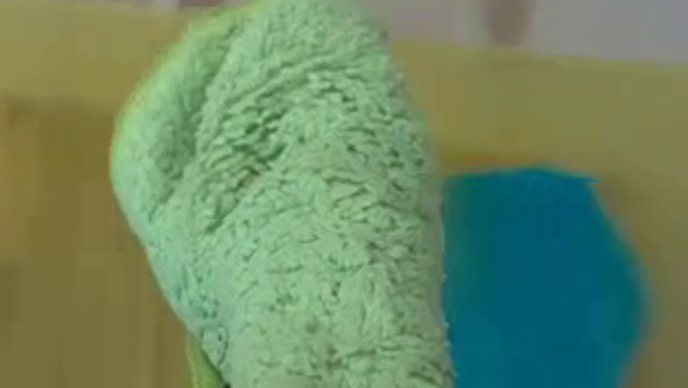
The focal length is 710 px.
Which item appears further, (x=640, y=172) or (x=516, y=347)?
(x=640, y=172)

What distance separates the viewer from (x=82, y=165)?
22.3 centimetres

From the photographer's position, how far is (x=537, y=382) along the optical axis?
19.5 cm

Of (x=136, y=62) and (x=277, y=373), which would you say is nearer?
(x=277, y=373)

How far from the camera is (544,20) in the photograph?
26.2 cm

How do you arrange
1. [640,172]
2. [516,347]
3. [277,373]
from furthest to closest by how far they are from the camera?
1. [640,172]
2. [516,347]
3. [277,373]

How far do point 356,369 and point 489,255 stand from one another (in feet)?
0.422

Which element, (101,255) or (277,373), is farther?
(101,255)

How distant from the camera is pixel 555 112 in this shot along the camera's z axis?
25.7 cm

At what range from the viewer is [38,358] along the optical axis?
0.691ft

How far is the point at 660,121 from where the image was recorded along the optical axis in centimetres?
26.4

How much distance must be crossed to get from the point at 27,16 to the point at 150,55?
0.042m

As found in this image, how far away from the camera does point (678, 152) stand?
10.36 inches

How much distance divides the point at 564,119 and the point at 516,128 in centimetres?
1.8

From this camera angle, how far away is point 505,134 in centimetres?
25.2

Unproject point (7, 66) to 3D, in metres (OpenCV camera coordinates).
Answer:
(-0.109, -0.042, 0.224)

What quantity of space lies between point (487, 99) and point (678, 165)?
71 millimetres

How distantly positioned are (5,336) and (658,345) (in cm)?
21.7

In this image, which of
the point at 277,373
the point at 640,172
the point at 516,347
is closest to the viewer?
the point at 277,373

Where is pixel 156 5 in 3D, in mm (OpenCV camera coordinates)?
(-63, -62, 236)

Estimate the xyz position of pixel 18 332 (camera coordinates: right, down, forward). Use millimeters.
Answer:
(-103, 43, 211)

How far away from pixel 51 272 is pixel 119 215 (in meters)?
0.028

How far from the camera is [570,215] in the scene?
0.210 meters
